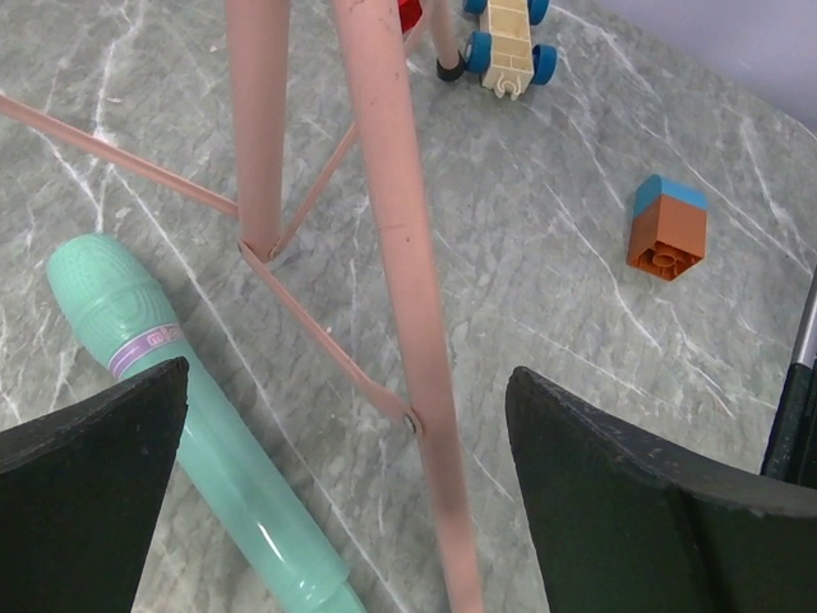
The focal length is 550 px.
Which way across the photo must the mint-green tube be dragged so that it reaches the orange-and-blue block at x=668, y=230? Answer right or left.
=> Right.
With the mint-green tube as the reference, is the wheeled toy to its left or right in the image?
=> Right.
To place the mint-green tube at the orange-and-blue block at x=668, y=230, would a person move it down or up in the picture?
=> Up.
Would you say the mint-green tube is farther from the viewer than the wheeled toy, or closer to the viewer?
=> Closer.
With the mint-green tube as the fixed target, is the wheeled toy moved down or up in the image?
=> Down.
